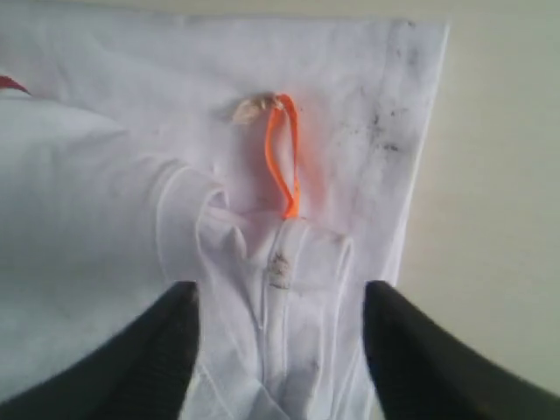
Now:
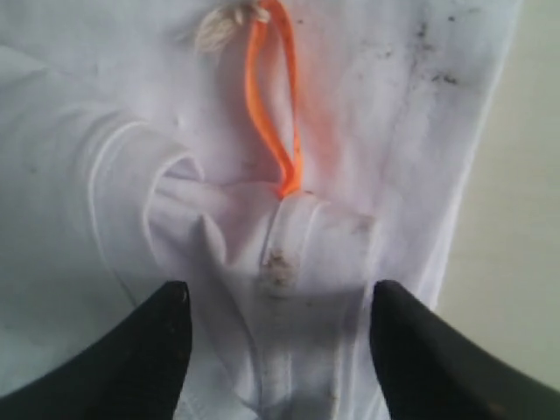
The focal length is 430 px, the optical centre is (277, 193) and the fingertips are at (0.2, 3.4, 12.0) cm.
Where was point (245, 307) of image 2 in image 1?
[255, 296]
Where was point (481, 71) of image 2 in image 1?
[412, 144]
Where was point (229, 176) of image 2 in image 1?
[247, 206]
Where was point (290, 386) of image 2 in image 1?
[285, 359]
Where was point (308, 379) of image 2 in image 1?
[299, 353]
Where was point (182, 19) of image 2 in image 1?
[224, 104]
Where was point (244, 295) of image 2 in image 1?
[255, 286]
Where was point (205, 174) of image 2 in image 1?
[230, 205]
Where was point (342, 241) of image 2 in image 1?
[324, 249]
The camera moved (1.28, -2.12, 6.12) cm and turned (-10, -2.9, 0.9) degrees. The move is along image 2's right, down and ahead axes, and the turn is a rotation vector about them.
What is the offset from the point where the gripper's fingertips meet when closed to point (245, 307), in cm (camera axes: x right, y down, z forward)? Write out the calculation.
In image 1: (255, 296)
Lens distortion: small
Without the rotation = (255, 296) rotated by (10, 2.9, -0.9) degrees = (278, 219)
Disparity in y = 219 - 307 = -88 px
Pixels from centre = 219 - 193 = 26 px
Depth = (focal length · move down - pixels from centre · move ahead) / disparity = (430 · (-2.12) - 26 · 6.12) / (-88) = (-911.6 - 159.12) / (-88) = -1070.72 / (-88) = 12.2 cm
Right of the camera = (x - centre x) · depth / focal length = (245 - 277) · 12.2 / 430 = -0.9 cm
Down from the camera = (y - centre y) · depth / focal length = (307 - 193) · 12.2 / 430 = 3.2 cm
From the fingertips = (right, down, depth) - fingertips = (-0.9, 3.2, 12.2) - (0.2, 3.4, 12.0) = (-1.1, -0.2, 0.2) cm
If I closed now, would that point be between the fingertips? yes
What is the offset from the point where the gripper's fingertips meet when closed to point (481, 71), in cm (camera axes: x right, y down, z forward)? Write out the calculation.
In image 1: (412, 144)
Lens distortion: small
Without the rotation = (412, 144) rotated by (10, 2.9, -0.9) degrees = (440, 62)
Disparity in x = 440 - 481 = -41 px
Pixels from centre = 440 - 277 = 163 px
Depth = (focal length · move right - pixels from centre · move ahead) / disparity = (430 · 1.28 - 163 · 6.12) / (-41) = (550.4 - 997.56) / (-41) = -447.16 / (-41) = 10.9 cm
Right of the camera = (x - centre x) · depth / focal length = (481 - 277) · 10.9 / 430 = 5.2 cm
Down from the camera = (y - centre y) · depth / focal length = (71 - 193) · 10.9 / 430 = -3.1 cm
From the fingertips = (right, down, depth) - fingertips = (5.2, -3.1, 10.9) - (0.2, 3.4, 12.0) = (5.0, -6.5, -1.1) cm
If I closed now, would that point be between the fingertips? no
